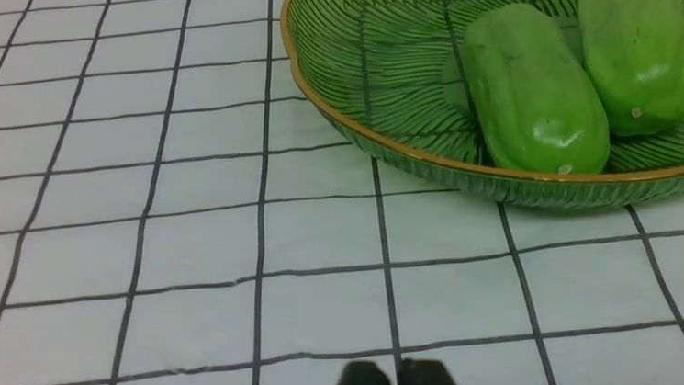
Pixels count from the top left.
The z-distance from the camera to the point at (128,1) is 49.5 cm.
For the point at (49,373) versus the point at (55,196), closer to the camera is the point at (49,373).
The camera sees the point at (336,202) at a depth of 33.9 cm.
